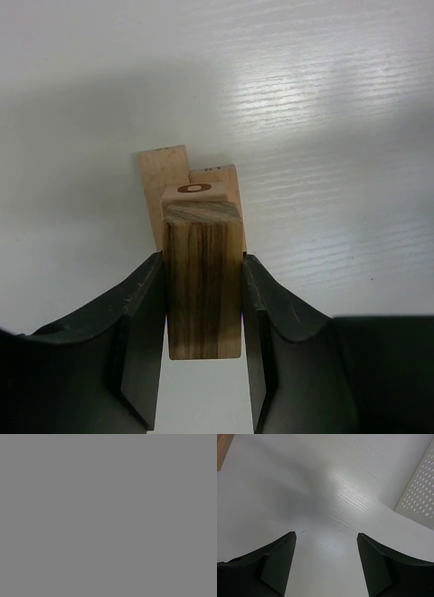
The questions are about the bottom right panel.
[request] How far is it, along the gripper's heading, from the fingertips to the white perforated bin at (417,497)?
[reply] Close to 8.7 cm.
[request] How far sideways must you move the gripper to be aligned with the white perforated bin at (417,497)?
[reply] Looks like 15.4 cm right.
